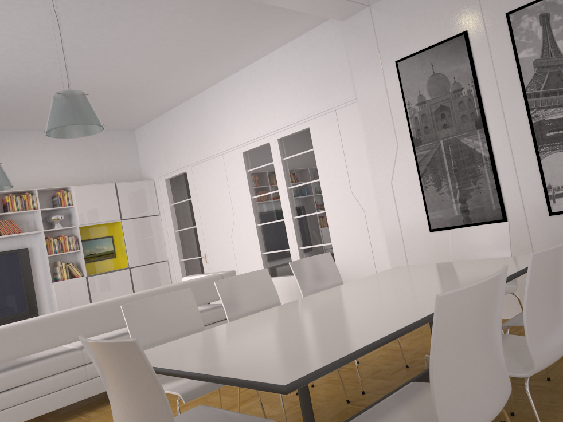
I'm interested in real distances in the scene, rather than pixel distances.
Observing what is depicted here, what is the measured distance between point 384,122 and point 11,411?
422 centimetres

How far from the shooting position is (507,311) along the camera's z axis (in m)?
4.64

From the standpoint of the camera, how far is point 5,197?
756cm

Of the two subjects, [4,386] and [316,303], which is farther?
[4,386]

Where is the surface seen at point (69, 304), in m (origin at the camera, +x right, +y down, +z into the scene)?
(-3.27, 1.44, 7.87)

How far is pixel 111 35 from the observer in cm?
529

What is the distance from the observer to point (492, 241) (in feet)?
12.4

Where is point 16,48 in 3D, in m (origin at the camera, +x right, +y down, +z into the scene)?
(-2.71, -1.66, 5.19)

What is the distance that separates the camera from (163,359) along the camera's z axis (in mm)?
2248

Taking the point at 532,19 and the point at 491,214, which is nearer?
the point at 532,19

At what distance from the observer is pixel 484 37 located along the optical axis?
14.8 feet

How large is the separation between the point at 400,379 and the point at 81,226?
6.21 metres

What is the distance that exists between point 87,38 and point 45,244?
377cm

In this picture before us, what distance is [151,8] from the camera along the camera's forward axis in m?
4.85

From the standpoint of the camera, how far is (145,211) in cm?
898

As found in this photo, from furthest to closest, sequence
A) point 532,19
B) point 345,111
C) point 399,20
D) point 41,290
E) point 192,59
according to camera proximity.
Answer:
point 41,290, point 192,59, point 345,111, point 399,20, point 532,19

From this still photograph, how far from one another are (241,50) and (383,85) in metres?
2.05

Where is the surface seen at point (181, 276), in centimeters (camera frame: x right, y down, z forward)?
(-174, 113, 886)

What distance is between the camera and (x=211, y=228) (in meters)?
8.08

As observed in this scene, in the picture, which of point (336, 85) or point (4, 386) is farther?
point (336, 85)

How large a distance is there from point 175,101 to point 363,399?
6.04 m

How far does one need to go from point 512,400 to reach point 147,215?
731 cm

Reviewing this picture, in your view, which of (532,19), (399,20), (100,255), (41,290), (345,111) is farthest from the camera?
(100,255)
